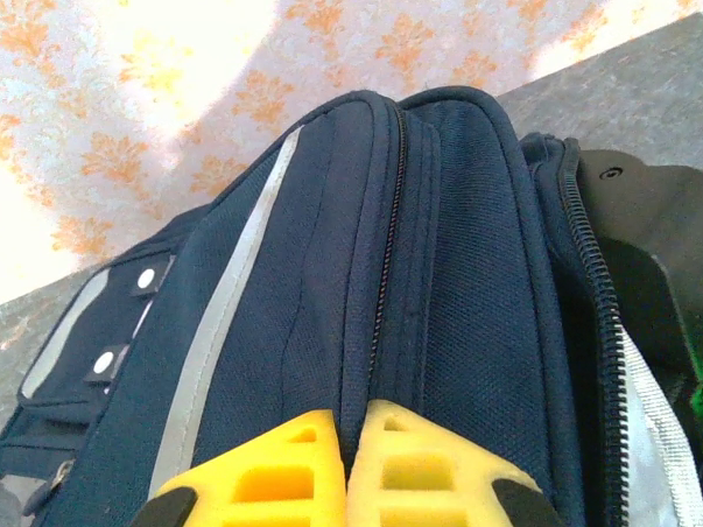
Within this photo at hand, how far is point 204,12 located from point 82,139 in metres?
0.148

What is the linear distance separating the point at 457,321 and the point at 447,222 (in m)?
0.030

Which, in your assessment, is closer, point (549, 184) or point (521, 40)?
point (549, 184)

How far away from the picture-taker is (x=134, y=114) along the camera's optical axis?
1.258 feet

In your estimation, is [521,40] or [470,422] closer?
[470,422]

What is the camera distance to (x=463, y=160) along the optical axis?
13.4cm

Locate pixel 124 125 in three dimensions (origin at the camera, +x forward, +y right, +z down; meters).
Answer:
(0.387, -0.193, -0.118)

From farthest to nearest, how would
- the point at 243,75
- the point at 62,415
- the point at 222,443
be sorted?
the point at 243,75, the point at 62,415, the point at 222,443

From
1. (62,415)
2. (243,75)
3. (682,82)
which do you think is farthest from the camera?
(682,82)

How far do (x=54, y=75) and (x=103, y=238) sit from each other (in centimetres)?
16.7

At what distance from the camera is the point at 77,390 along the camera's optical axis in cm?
28.4

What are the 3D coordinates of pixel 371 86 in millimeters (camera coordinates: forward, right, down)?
(452, 20, -175)

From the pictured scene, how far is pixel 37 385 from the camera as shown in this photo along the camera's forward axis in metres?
0.305

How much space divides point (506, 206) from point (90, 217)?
0.432 meters

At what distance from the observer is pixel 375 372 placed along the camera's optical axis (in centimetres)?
9.5

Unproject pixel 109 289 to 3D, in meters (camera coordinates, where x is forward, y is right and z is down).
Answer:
(0.341, -0.181, 0.020)

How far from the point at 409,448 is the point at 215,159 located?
417 mm

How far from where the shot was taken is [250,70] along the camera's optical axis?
1.294 ft

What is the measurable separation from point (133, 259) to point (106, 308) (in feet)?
0.149

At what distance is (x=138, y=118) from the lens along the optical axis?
0.387m

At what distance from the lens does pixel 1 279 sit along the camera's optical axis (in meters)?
0.445

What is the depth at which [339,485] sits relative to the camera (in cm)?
6.3

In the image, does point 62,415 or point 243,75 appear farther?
point 243,75
